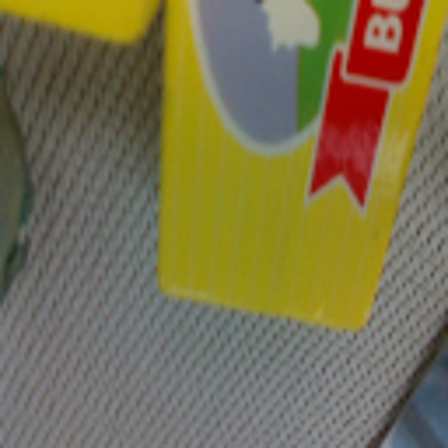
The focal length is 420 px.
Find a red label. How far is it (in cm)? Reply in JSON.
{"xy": [386, 33], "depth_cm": 4.9}
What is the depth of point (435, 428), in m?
0.09
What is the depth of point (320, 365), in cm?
8.9
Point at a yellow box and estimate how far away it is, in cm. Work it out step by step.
Location: (292, 127)
Edge pixels: (165, 155), (407, 165)
Size in pixels = √((407 − 165)² + (165 − 155)²) = 242 px
True size ≈ 3.0 cm
Distance = focal length × true size ÷ size in pixels = 420 × 3.0 ÷ 242 = 5.2 cm
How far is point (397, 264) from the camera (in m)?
0.08
